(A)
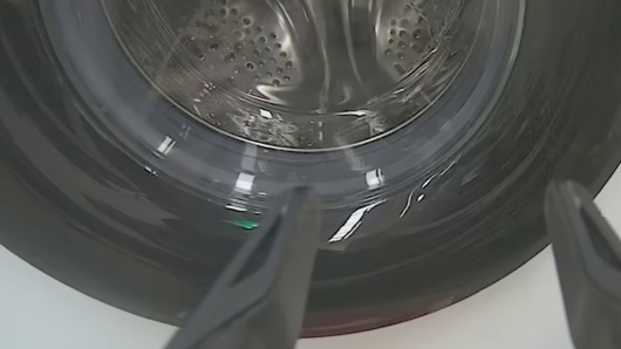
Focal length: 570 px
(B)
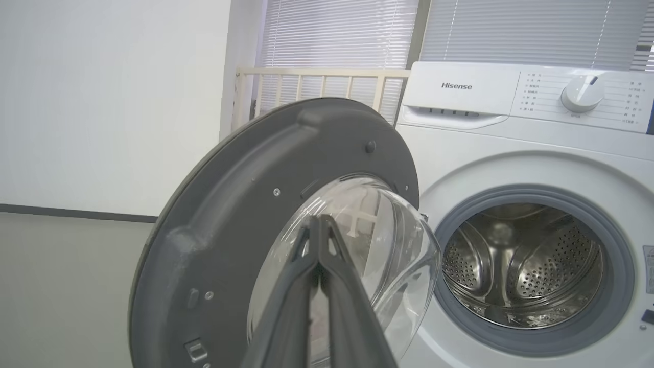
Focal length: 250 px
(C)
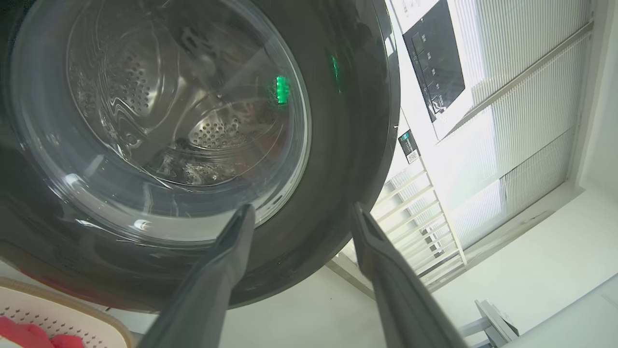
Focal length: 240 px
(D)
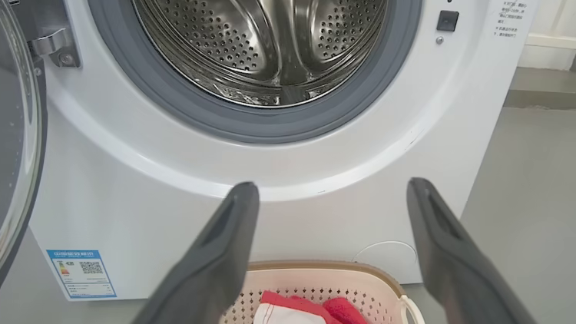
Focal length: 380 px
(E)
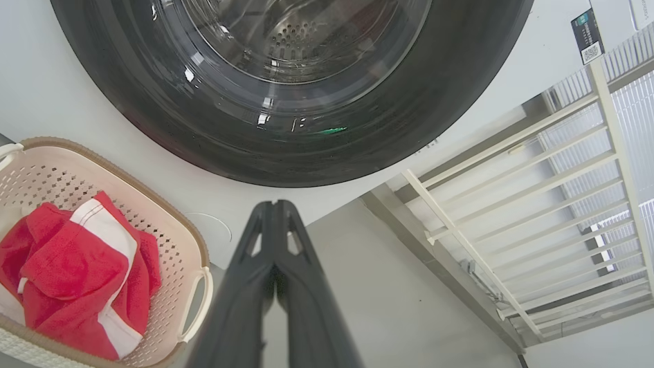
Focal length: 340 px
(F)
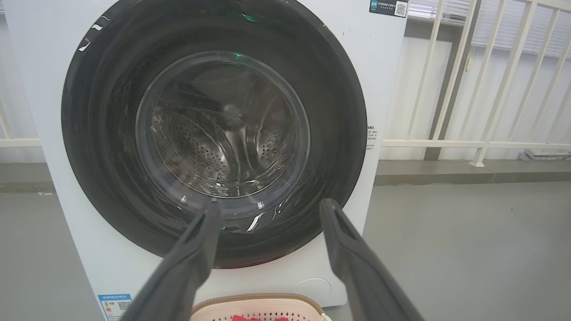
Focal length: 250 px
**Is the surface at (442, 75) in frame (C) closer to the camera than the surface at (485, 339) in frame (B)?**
Yes

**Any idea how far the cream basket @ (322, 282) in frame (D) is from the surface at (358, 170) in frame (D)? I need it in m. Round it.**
0.16 m

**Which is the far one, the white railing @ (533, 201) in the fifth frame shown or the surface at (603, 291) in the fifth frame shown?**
The surface at (603, 291) in the fifth frame shown

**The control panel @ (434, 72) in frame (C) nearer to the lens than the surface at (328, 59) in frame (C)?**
No

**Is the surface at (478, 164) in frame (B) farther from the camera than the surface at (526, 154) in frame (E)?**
No

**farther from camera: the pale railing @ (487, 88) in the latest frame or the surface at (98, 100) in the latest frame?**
The pale railing @ (487, 88) in the latest frame

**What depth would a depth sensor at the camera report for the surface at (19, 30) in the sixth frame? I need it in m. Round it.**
0.32 m

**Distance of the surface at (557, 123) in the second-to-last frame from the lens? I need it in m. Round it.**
1.54 m

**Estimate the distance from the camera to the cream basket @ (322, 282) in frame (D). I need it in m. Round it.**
0.50 m

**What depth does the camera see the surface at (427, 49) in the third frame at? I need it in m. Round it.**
0.31 m

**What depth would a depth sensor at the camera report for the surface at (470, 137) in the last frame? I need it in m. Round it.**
1.52 m

